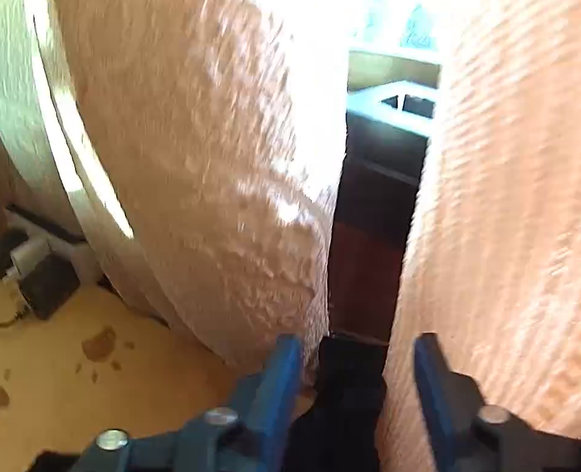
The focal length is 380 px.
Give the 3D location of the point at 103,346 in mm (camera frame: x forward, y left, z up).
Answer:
(321, 184, -103)

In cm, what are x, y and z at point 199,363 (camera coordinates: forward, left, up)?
(30.2, 8.1, -10.6)

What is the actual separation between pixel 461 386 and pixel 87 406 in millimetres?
317

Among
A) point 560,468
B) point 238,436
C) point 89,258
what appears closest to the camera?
point 560,468

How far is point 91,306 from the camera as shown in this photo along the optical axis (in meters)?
0.361

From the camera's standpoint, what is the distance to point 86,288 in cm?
38.2

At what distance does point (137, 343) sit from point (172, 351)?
0.132 feet

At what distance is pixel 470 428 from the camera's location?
60mm

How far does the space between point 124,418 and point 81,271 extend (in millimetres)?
180

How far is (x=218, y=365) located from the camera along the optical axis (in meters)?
0.298

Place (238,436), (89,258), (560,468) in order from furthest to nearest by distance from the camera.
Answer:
(89,258), (238,436), (560,468)

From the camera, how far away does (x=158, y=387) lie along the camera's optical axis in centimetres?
28.4

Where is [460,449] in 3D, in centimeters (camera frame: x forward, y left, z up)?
(5.7, -3.0, -4.0)

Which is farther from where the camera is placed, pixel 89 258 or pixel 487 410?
pixel 89 258

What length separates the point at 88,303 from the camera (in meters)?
0.365

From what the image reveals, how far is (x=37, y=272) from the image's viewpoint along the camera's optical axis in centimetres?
34.9

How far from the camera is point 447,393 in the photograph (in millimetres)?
71

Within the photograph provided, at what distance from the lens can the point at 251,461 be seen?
0.063 m

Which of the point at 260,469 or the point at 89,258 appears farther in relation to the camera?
the point at 89,258

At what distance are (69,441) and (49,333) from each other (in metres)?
0.133

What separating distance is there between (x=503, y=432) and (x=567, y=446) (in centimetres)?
1.6
